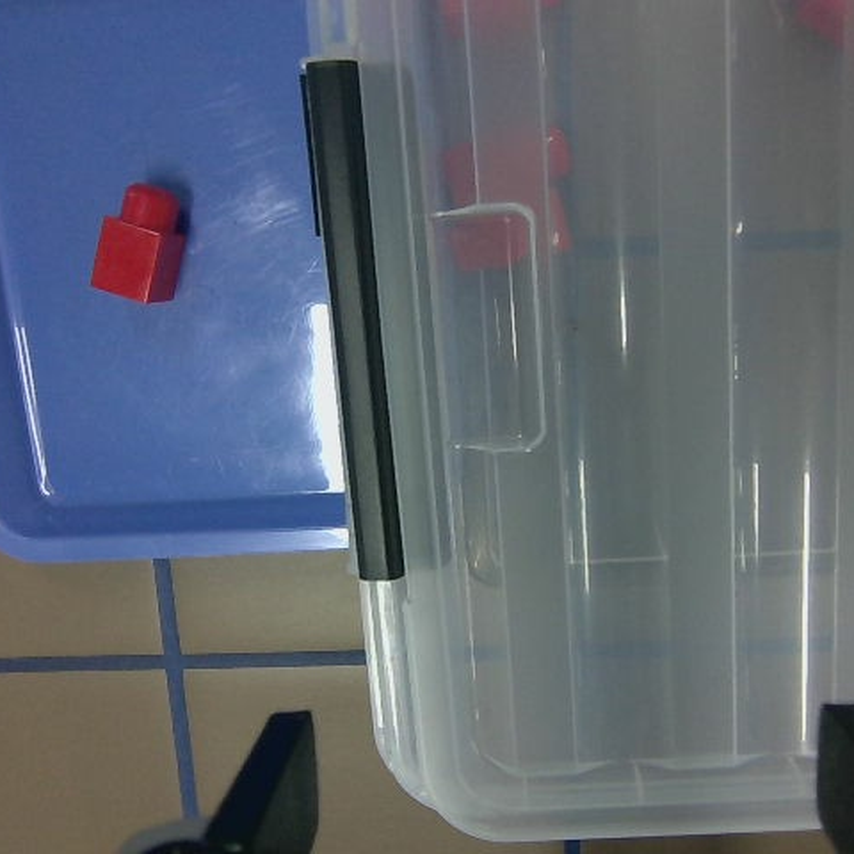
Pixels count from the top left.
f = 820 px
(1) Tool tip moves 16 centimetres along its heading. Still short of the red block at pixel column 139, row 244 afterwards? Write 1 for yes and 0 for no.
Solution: 1
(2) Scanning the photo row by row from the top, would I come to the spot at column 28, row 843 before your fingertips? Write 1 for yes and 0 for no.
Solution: 0
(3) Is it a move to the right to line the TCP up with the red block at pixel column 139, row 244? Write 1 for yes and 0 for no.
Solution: 0
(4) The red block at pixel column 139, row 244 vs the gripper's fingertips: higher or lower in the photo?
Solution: higher
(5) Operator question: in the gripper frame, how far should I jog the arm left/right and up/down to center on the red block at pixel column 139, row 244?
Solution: left 19.0 centimetres, then up 12.0 centimetres
